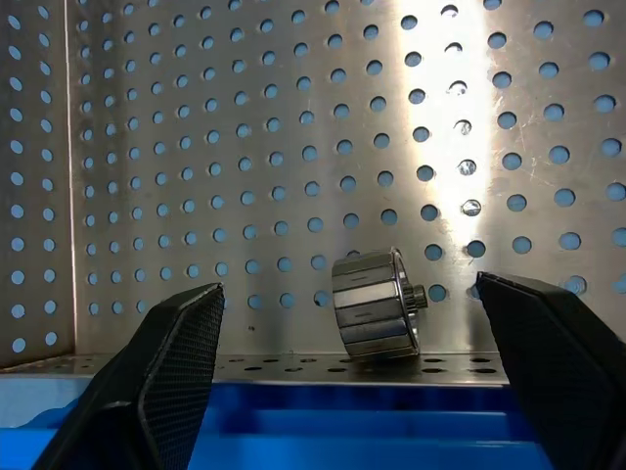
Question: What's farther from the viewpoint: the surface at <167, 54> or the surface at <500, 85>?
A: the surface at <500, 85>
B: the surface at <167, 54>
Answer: B

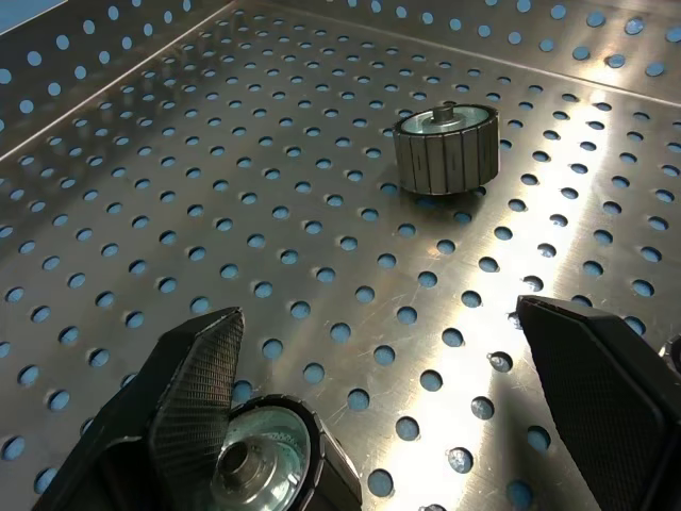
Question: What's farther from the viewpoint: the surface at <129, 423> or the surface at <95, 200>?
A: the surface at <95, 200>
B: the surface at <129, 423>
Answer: A

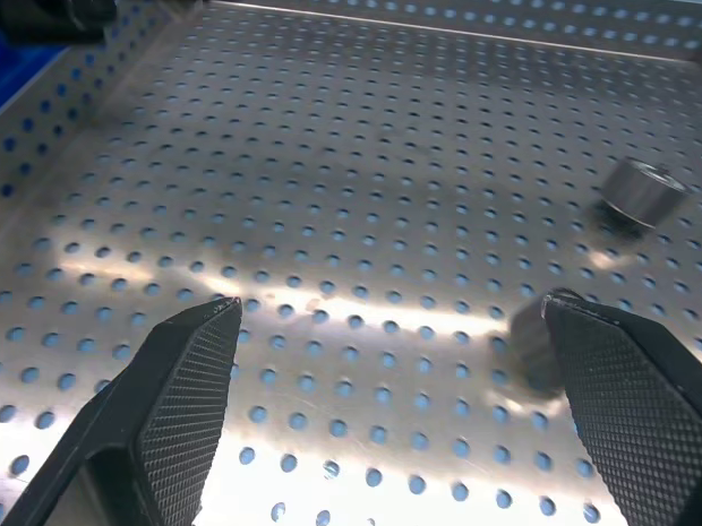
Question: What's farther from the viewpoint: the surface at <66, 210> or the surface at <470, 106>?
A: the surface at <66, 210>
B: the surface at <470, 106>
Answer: B

